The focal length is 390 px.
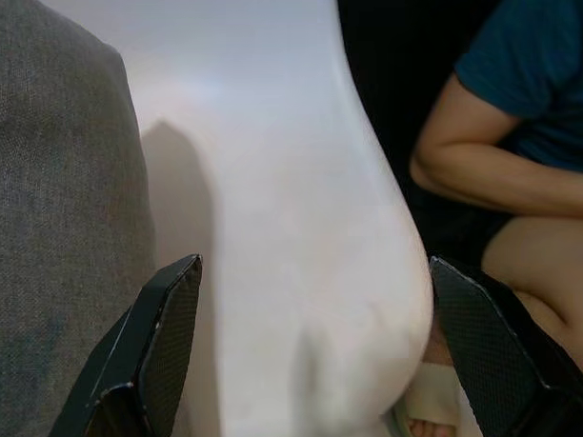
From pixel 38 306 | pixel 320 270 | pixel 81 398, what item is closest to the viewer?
pixel 81 398

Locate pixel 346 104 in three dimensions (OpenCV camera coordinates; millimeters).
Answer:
(56, -118, 395)

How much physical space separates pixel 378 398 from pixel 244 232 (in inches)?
6.53

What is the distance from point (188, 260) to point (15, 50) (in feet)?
0.437

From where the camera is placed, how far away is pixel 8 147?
0.146 metres

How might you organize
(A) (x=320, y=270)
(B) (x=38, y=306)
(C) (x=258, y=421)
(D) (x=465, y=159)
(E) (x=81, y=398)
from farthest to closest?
(D) (x=465, y=159) → (A) (x=320, y=270) → (C) (x=258, y=421) → (B) (x=38, y=306) → (E) (x=81, y=398)

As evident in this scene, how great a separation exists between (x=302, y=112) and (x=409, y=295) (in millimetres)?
208

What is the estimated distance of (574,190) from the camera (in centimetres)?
35.1

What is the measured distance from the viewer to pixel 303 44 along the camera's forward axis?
388 millimetres

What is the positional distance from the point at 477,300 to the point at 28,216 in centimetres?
15.3

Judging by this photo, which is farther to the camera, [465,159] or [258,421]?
[465,159]

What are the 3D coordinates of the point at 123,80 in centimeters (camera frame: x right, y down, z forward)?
(-10.8, -8.9, 24.5)

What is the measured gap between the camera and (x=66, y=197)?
16.0 cm

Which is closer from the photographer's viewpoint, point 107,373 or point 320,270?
point 107,373

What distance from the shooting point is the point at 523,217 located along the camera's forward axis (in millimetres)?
395

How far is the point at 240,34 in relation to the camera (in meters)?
0.380

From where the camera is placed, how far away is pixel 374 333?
279 millimetres

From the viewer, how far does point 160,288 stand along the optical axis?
8.6 centimetres

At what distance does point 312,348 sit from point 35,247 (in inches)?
7.54

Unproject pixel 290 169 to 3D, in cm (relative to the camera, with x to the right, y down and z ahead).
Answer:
(-0.1, -4.7, 37.2)

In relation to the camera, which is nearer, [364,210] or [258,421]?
[258,421]

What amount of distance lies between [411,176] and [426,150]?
0.059 m

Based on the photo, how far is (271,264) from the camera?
318 millimetres
